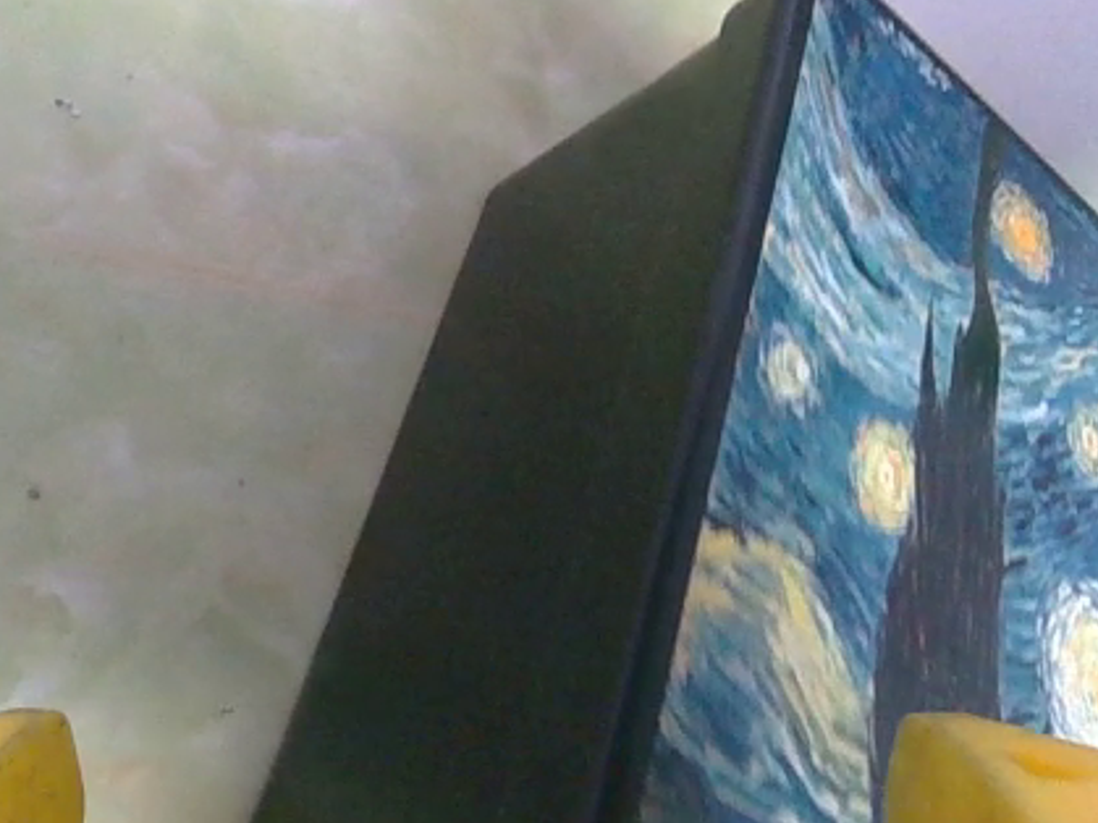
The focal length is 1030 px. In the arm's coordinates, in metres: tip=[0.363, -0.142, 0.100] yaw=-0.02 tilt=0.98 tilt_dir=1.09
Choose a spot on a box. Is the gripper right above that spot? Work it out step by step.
Box: at (889, 538)
Spot straight below the gripper: (184, 706)
Offset right in the image ≈ 0.063 m
Offset up in the image ≈ 0.021 m
Image right, in the arm's axes = (cos(yaw), sin(yaw)) = (cos(-0.02), sin(-0.02)) = (1.000, -0.020)
Image up, in the arm's axes = (-sin(yaw), cos(yaw)) = (0.020, 1.000)
Move = offset right × image right + offset up × image up = 0.063 × (1.000, -0.020) + 0.021 × (0.020, 1.000) = (0.063, 0.020) m
Target = tip + move = (0.363, -0.142) + (0.063, 0.020) = (0.426, -0.122) m
Length of the move = √(0.063² + 0.020²) = 0.066 m
Lined up (within 0.02 m)? 0.066 ≥ 0.02, so no
